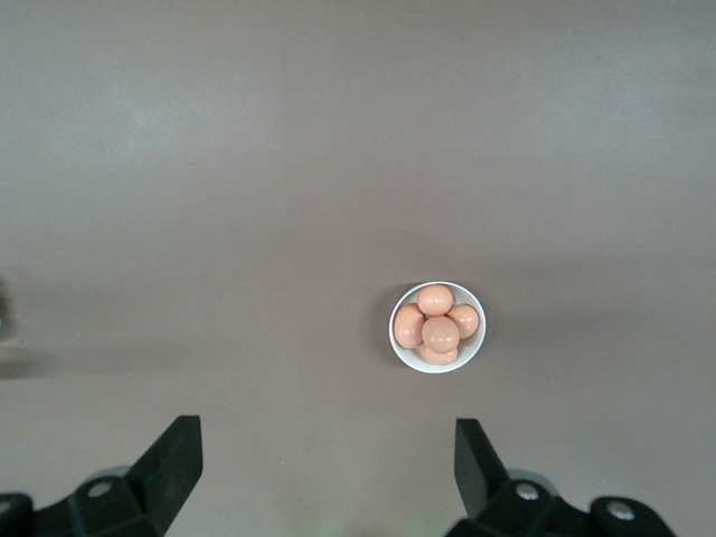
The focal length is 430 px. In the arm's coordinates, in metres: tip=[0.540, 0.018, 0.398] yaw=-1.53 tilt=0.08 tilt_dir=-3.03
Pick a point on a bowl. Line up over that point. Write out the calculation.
Bowl: at (468, 347)
Where the gripper would land: (347, 256)
Offset right in the picture: about 0.150 m
Offset up in the picture: about -0.109 m
Picture right, in the arm's axes = (cos(yaw), sin(yaw)) = (cos(-1.53), sin(-1.53)) = (0.041, -0.999)
Picture up, in the arm's axes = (-sin(yaw), cos(yaw)) = (0.999, 0.041)
Move = offset right * picture right + offset up * picture up = 0.150 * (0.041, -0.999) + (-0.109) * (0.999, 0.041) = (-0.103, -0.154) m
Target = tip + move = (0.540, 0.018) + (-0.103, -0.154) = (0.437, -0.136) m
Length of the move = sqrt((-0.103)^2 + (-0.154)^2) = 0.185 m
Already lined up (within 0.02 m)? 0.185 >= 0.02, so no
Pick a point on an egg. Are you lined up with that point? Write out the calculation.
Egg: at (463, 316)
Where the gripper would land: (347, 256)
Offset right in the picture: about 0.139 m
Offset up in the picture: about -0.066 m
Picture right, in the arm's axes = (cos(yaw), sin(yaw)) = (cos(-1.53), sin(-1.53)) = (0.041, -0.999)
Picture up, in the arm's axes = (-sin(yaw), cos(yaw)) = (0.999, 0.041)
Move = offset right * picture right + offset up * picture up = 0.139 * (0.041, -0.999) + (-0.066) * (0.999, 0.041) = (-0.060, -0.142) m
Target = tip + move = (0.540, 0.018) + (-0.060, -0.142) = (0.480, -0.124) m
Length of the move = sqrt((-0.060)^2 + (-0.142)^2) = 0.154 m
Lined up (within 0.02 m)? 0.154 >= 0.02, so no
